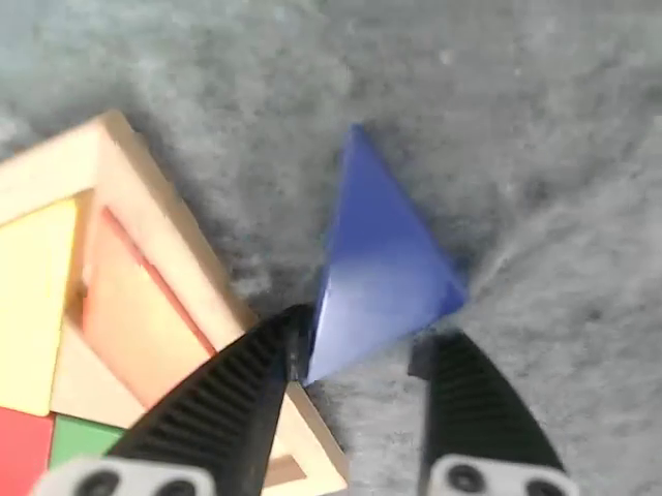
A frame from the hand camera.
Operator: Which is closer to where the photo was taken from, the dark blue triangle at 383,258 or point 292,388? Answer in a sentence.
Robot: The dark blue triangle at 383,258 is in front.
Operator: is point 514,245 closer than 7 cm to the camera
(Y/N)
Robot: N.
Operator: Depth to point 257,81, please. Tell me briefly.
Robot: Roughly 9 cm from the viewpoint.
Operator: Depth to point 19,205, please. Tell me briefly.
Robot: Maybe 10 cm.
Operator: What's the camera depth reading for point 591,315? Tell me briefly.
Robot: Maybe 12 cm.
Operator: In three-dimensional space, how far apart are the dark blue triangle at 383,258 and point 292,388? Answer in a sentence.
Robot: That's roughly 5 cm.
